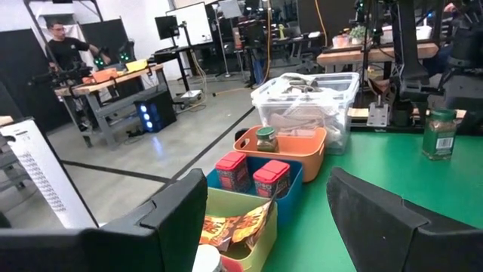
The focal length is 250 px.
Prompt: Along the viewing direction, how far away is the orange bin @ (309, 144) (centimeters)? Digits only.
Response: 62.1

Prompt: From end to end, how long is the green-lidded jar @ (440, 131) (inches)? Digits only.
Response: 4.2

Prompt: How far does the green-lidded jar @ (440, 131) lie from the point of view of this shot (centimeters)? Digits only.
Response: 49.6

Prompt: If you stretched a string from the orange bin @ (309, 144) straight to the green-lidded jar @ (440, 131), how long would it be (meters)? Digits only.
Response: 0.269

